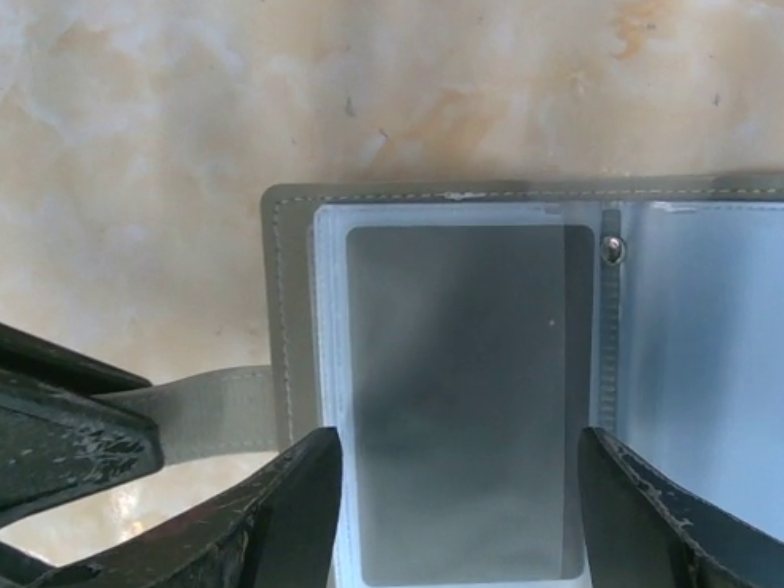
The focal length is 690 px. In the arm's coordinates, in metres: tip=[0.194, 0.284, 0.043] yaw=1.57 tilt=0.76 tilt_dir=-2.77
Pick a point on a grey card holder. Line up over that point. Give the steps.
Grey card holder: pixel (765, 321)
Going straight down, the gripper lands at: (468, 433)
Offset right in the image ≈ 0.062 m
Offset up in the image ≈ 0.025 m
Image right, in the arm's axes = (cos(yaw), sin(yaw)) = (cos(1.57), sin(1.57)) = (0.001, 1.000)
Image up, in the arm's axes = (-sin(yaw), cos(yaw)) = (-1.000, 0.001)
Move = offset right × image right + offset up × image up = 0.062 × (0.001, 1.000) + 0.025 × (-1.000, 0.001) = (-0.025, 0.062) m
Goal = tip + move = (0.194, 0.284) + (-0.025, 0.062) = (0.169, 0.346) m
Distance to move = √((-0.025)² + 0.062²) = 0.067 m
Already lined up (within 0.02 m)? 0.067 ≥ 0.02, so no
